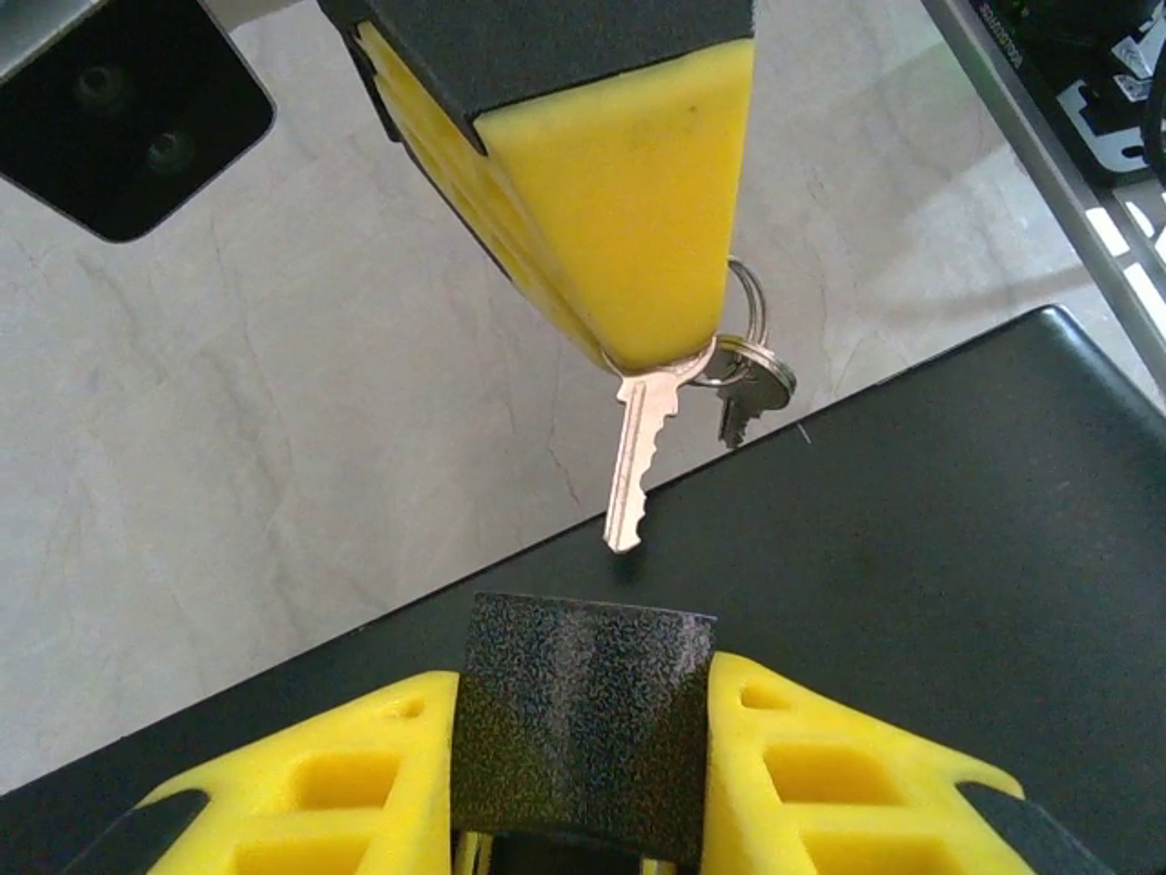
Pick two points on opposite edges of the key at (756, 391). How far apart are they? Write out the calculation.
Physical size ≈ 1.2 cm
Edge pixels: (718, 393), (795, 390)
Apparent size = √((795 - 718)² + (393 - 390)²) = 77 px
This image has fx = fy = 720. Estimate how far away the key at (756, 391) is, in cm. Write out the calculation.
Depth = focal length · physical size / apparent size = 720 · 1.2 / 77 = 11.2 cm
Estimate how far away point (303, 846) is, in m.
0.057
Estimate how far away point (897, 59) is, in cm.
36.5
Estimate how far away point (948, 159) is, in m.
0.339
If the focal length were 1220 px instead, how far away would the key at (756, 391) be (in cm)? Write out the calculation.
Depth = focal length · physical size / apparent size = 1220 · 1.2 / 77 = 19.0 cm
